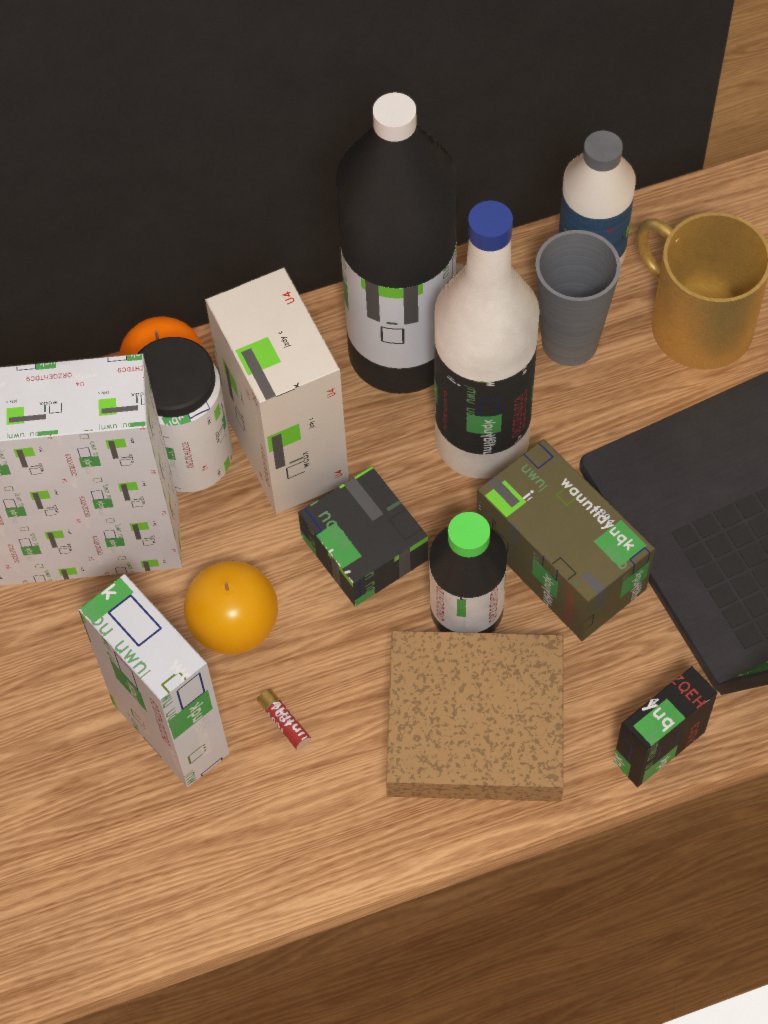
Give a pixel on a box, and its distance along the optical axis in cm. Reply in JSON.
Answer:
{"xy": [156, 679], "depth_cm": 139.2}

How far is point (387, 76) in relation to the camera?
1.98m

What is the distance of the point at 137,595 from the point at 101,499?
0.12m

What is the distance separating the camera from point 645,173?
2285 mm

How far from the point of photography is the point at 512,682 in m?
1.54

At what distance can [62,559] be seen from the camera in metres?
1.59

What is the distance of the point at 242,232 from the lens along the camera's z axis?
2.12m

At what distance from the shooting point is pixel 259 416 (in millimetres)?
1512

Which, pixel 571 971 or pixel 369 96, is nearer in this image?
pixel 369 96

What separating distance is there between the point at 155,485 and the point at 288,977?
100.1cm

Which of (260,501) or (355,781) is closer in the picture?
(355,781)

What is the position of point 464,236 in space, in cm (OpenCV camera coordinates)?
(8.8, -30.1, 226.8)

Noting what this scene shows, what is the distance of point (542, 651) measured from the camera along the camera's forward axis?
1547 millimetres

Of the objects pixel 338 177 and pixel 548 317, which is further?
pixel 548 317

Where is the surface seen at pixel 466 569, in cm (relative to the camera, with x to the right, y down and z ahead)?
(5.9, 4.1, 149.6)

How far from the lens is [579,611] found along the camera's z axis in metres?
1.55

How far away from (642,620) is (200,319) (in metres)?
0.80

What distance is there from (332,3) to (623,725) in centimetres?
75.8
